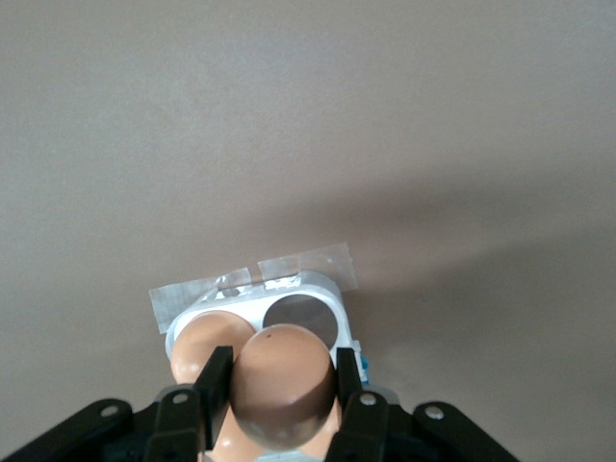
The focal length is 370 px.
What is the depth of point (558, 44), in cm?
20.0
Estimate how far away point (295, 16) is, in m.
0.203
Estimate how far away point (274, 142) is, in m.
0.217
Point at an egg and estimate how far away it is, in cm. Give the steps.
Pixel: (215, 327)
Edge pixels: (170, 363), (245, 320)
Size in pixels = sqrt((245 - 170)**2 + (363 - 320)**2) = 86 px
Real size ~ 4.2 cm
Depth = focal length * real size / size in pixels = 370 * 4.2 / 86 = 18.1 cm
